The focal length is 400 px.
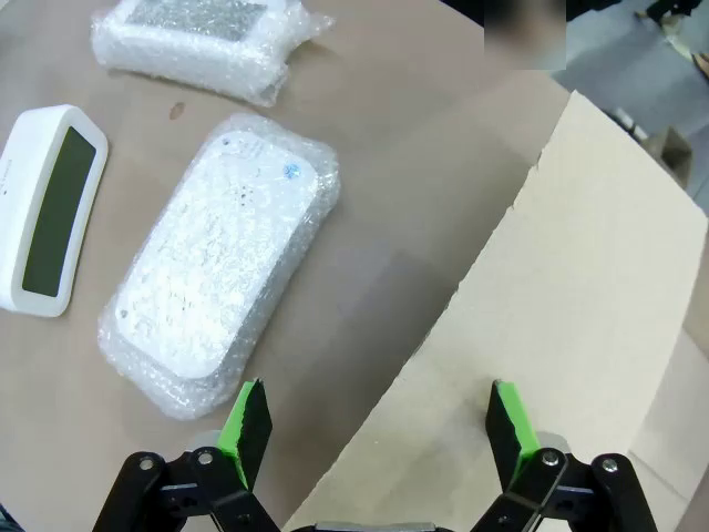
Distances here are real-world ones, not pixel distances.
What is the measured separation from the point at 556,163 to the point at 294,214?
0.14m

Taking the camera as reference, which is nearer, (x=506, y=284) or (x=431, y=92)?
(x=506, y=284)

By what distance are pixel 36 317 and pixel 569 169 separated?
0.35 m

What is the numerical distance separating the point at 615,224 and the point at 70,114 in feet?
1.03

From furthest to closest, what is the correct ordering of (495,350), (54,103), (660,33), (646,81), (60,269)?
(660,33) > (646,81) > (54,103) > (60,269) > (495,350)

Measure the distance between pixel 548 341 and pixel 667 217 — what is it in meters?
0.10

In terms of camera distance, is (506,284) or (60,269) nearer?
(506,284)

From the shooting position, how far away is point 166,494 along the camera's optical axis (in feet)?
0.28

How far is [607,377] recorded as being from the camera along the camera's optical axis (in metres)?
0.15

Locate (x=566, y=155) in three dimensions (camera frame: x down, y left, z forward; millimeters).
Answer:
(-58, -102, 169)

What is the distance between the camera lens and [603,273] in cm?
15.7

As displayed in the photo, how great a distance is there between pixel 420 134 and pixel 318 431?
217 millimetres

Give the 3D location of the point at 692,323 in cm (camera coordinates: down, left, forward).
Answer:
(4.1, -29.8, 26.2)

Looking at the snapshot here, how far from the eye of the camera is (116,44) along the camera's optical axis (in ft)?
0.75

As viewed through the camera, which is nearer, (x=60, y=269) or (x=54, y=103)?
(x=60, y=269)

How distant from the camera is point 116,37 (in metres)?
0.22

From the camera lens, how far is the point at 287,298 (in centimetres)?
25.2

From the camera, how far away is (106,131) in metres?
0.26

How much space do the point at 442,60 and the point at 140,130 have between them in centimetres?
24.8

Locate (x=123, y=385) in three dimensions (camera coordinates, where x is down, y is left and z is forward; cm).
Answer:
(7.3, 15.4, 23.1)

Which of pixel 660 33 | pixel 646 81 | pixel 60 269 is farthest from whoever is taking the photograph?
pixel 660 33

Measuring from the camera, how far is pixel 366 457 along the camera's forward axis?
0.14 m

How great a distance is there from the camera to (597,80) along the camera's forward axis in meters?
1.35
